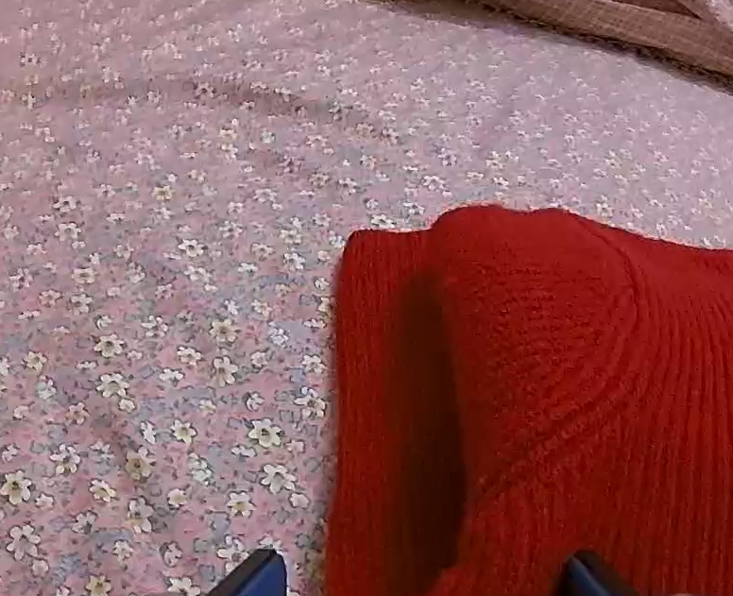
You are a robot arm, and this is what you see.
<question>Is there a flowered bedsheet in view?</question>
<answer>yep</answer>
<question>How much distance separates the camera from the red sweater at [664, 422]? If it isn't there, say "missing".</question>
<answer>169 mm</answer>
